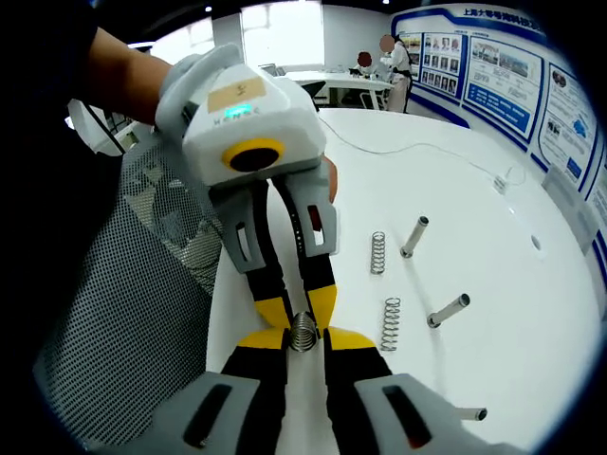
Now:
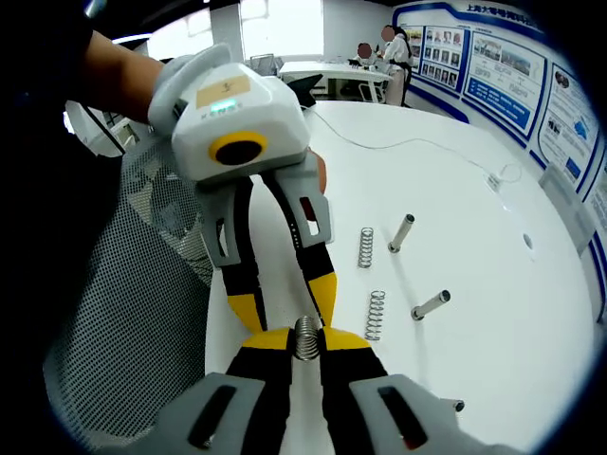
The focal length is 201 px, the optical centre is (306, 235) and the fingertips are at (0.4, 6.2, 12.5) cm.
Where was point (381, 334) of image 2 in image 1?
[398, 343]
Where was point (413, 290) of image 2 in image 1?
[429, 296]
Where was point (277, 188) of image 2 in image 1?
[287, 195]
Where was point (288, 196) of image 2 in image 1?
[297, 204]
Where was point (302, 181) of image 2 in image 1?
[312, 189]
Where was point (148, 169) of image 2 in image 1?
[150, 172]
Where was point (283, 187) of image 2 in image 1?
[292, 194]
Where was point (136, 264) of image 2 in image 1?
[133, 268]
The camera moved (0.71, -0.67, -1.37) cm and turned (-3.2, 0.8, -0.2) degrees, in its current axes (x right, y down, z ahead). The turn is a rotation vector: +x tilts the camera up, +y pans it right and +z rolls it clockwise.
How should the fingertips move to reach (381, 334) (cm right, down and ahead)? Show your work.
Same point in image 1: (398, 343)
Lens distortion: too large to triangulate
Depth by eye ≈ 17.6 cm
Right of the camera ≈ 7.6 cm
Down from the camera ≈ 10.1 cm
Offset = (right, down, depth) − fingertips = (7.6, 10.1, 17.6) − (0.4, 6.2, 12.5) = (7.2, 3.9, 5.1) cm
Is that point where the fingertips would close? no
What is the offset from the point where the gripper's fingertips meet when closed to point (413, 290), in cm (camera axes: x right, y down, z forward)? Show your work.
Same point in image 1: (429, 296)
Lens distortion: too large to triangulate
Depth by eye ≈ 20.2 cm
Right of the camera ≈ 12.3 cm
Down from the camera ≈ 6.4 cm
Offset = (right, down, depth) − fingertips = (12.3, 6.4, 20.2) − (0.4, 6.2, 12.5) = (11.9, 0.2, 7.7) cm
Is that point where the fingertips would close? no
